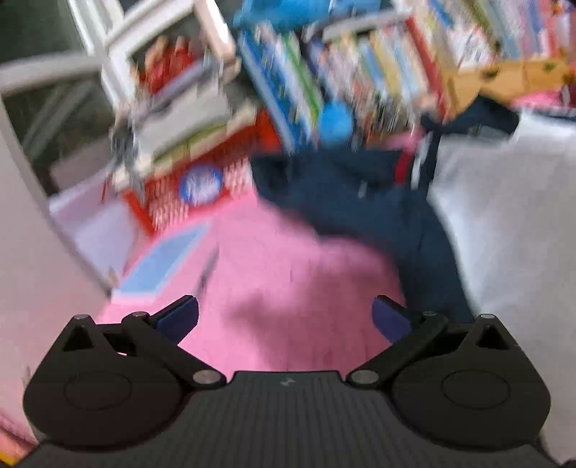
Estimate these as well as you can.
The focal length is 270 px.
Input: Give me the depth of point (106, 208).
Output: 483 millimetres.
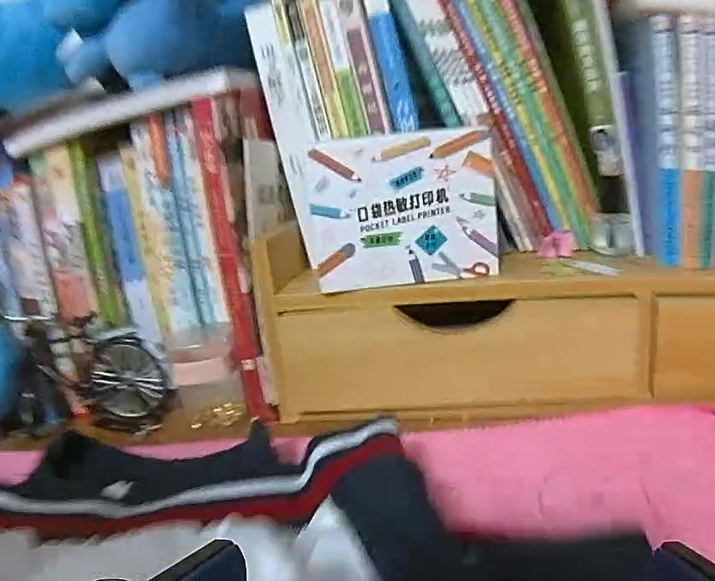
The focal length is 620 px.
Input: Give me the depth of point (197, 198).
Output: 445 millimetres.
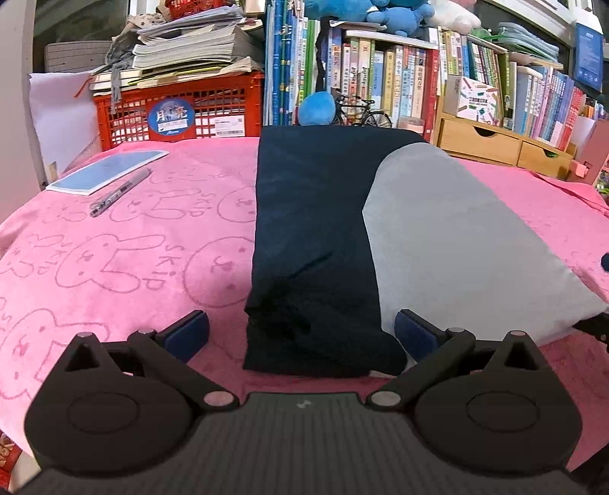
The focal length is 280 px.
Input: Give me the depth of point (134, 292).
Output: 169 millimetres.
